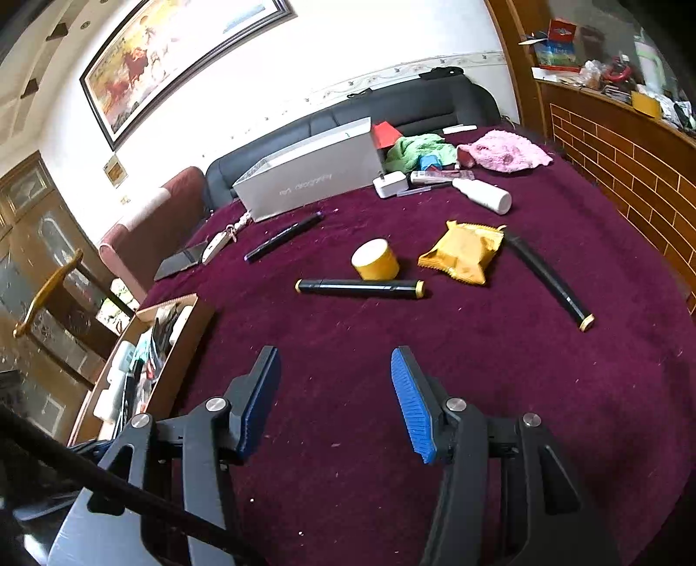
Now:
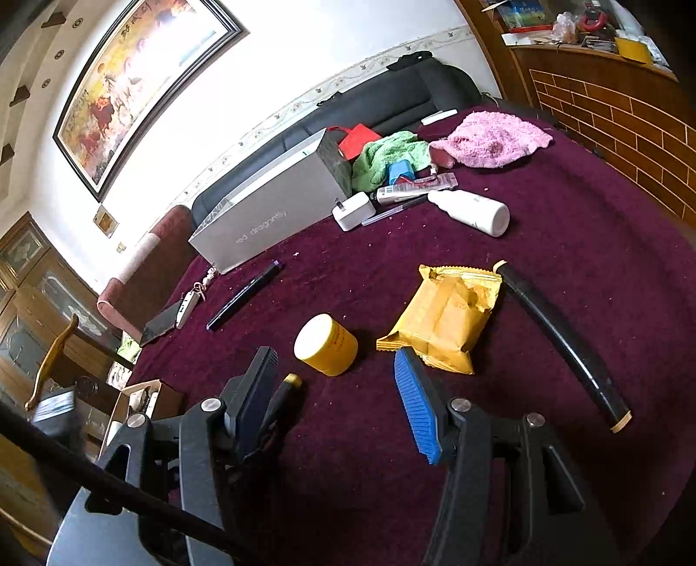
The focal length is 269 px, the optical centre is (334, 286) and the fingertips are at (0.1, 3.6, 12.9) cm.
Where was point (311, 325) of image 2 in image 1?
[367, 246]
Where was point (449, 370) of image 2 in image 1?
[467, 282]
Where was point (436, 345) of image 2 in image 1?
[462, 260]
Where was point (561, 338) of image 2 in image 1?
[543, 270]
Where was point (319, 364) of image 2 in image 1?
[371, 272]
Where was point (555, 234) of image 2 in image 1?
[543, 217]
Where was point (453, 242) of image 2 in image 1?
[469, 214]
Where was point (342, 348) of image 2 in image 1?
[390, 264]
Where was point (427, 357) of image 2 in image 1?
[454, 270]
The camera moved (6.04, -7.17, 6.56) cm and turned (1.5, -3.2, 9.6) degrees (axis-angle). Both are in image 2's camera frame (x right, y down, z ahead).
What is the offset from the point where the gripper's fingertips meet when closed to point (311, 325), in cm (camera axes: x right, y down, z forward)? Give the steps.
In image 1: (367, 246)
Lens distortion: small
With the camera's turn undone = (367, 246) rotated by (-1.5, 3.2, -9.6) degrees = (376, 247)
Shift in y = 247 − 325 = -78 px
Pixels from centre = 247 − 286 = -39 px
Depth = (focal length × move down − pixels from centre × move ahead) / shift = (269 × (-7.17) − (-39) × 6.56) / (-78) = (-1928.73 − (-255.84)) / (-78) = -1672.89 / (-78) = 21.4 cm
Right of the camera = (x − centre x) × depth / focal length = (311 − 334) × 21.4 / 269 = -1.8 cm
Down from the camera = (y − centre y) × depth / focal length = (325 − 286) × 21.4 / 269 = 3.1 cm
Offset = (right, down, depth) − fingertips = (-1.8, 3.1, 21.4) − (0.1, 3.6, 12.9) = (-1.9, -0.5, 8.5) cm
Would the fingertips close on that exact spot? no
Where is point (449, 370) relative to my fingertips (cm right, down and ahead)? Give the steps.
In image 1: (467, 282)
Lens distortion: too large to triangulate
Estimated depth ≈ 14.9 cm
Right of the camera ≈ 7.1 cm
Down from the camera ≈ 5.2 cm
Offset = (right, down, depth) − fingertips = (7.1, 5.2, 14.9) − (0.1, 3.6, 12.9) = (7.0, 1.6, 2.0) cm
Would the fingertips close on that exact spot? no
